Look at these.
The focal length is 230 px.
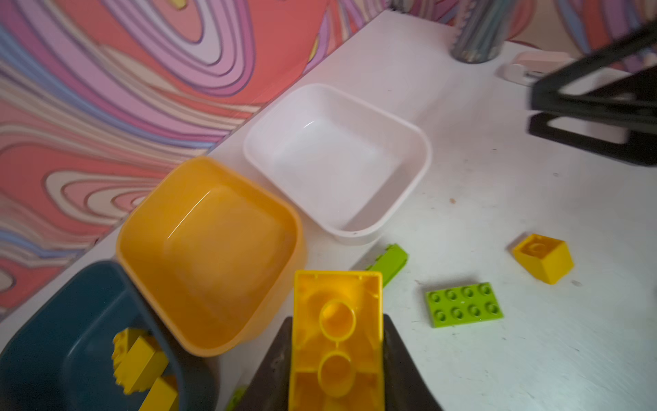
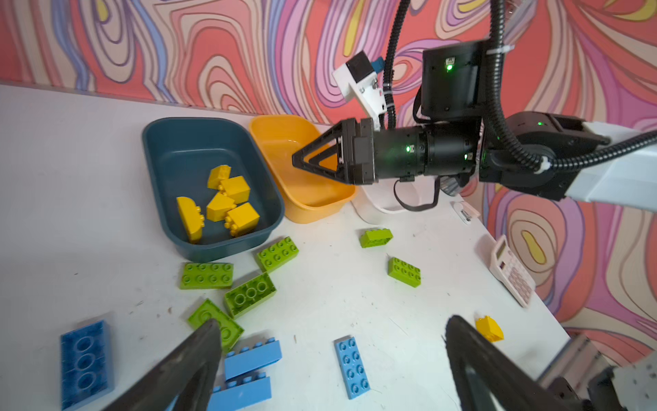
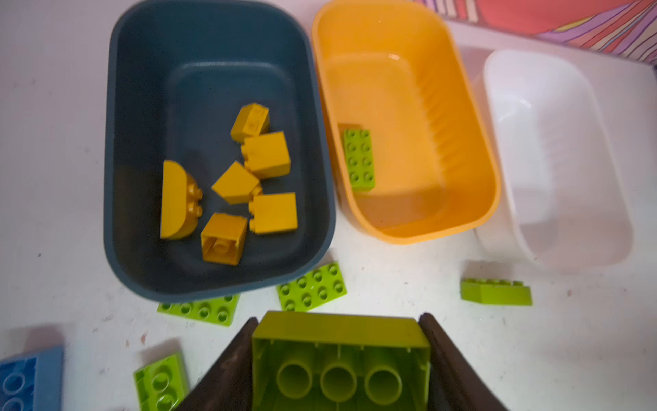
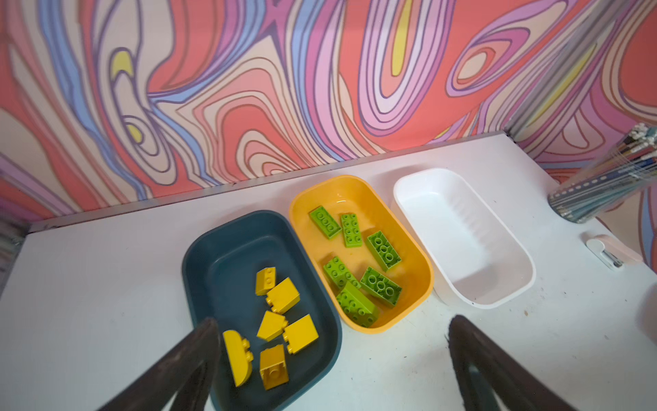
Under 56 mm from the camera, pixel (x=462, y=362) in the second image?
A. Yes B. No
B.
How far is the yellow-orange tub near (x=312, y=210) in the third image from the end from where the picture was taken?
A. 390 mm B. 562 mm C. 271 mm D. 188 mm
A.
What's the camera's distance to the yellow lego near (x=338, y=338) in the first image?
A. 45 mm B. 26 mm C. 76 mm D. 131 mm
C.
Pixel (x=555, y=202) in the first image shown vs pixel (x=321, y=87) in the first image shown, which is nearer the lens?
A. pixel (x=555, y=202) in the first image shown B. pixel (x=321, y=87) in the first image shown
A.
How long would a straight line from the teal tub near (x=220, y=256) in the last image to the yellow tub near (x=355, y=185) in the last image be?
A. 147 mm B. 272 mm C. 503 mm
B.
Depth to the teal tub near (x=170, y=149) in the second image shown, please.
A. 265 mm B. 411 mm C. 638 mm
B.
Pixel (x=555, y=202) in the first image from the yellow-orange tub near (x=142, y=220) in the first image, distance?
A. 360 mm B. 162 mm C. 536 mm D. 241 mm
C.
